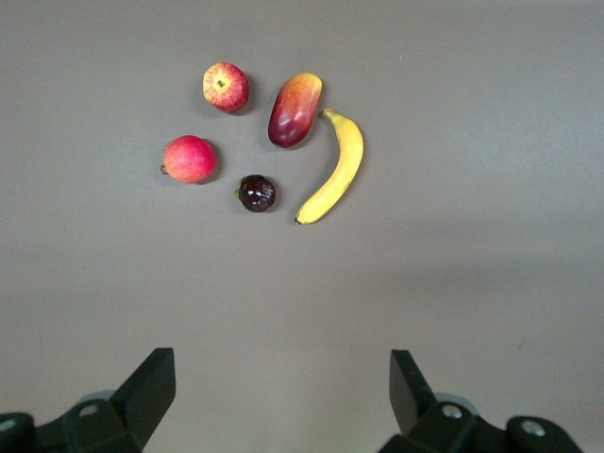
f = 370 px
<question>Ignoring the half of the frame that the plain pink-red round fruit located at x=188, y=159 is missing from, which half remains to look at, right or left?</question>
<answer>left</answer>
<question>If the plain pink-red round fruit located at x=188, y=159 drifted to the left in the image and the yellow banana located at x=335, y=171 didn't move, would the two get closer horizontally?</question>
<answer>no</answer>
<question>Suppose the apple located at x=226, y=87 and the yellow banana located at x=335, y=171 switched positions. On which side of the apple located at x=226, y=87 would the yellow banana located at x=335, y=171 then be, left or right?</question>
<answer>left</answer>
